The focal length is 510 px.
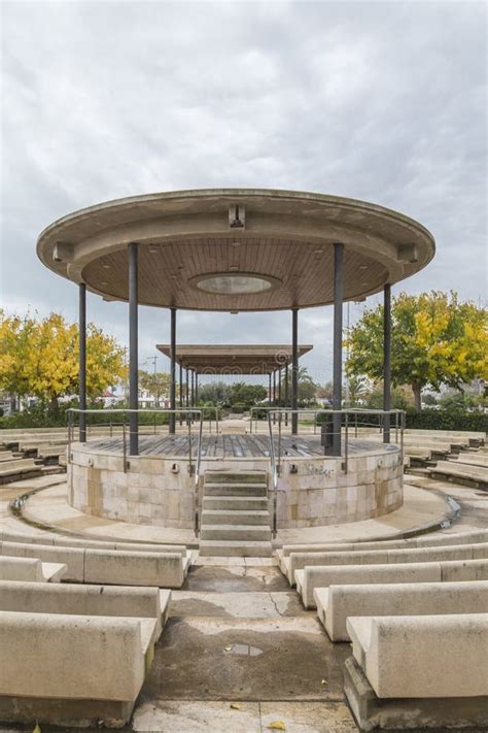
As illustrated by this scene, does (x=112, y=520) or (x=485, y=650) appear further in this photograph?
(x=112, y=520)

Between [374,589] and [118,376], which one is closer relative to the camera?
[374,589]

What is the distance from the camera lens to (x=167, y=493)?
30.1 ft

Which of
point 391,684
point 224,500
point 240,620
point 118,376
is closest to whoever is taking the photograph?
point 391,684

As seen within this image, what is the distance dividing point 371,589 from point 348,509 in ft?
19.5

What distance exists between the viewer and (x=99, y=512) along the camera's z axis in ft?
32.4

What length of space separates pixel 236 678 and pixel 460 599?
63.0 inches

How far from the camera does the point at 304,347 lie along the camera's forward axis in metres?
23.3

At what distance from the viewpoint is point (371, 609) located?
3678mm

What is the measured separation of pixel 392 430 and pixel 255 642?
21636 mm

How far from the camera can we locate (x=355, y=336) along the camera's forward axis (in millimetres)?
26875

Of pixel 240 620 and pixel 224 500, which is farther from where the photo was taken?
pixel 224 500

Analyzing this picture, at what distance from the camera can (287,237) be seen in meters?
10.1

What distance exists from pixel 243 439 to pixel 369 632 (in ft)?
37.1

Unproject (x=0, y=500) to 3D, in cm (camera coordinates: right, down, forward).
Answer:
(-564, 310, 1188)

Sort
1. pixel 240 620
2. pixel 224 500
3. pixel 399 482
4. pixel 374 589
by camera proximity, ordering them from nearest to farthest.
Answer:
pixel 374 589 < pixel 240 620 < pixel 224 500 < pixel 399 482

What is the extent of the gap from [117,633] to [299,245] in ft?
32.2

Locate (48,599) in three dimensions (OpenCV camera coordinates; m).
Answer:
(-1.34, 1.59, 3.51)

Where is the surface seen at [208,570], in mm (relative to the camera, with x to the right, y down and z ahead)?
(-461, 2645, 6648)

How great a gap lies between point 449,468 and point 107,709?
1527cm

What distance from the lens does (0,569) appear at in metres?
4.26

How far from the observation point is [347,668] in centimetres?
319

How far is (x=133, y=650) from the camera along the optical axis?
275cm
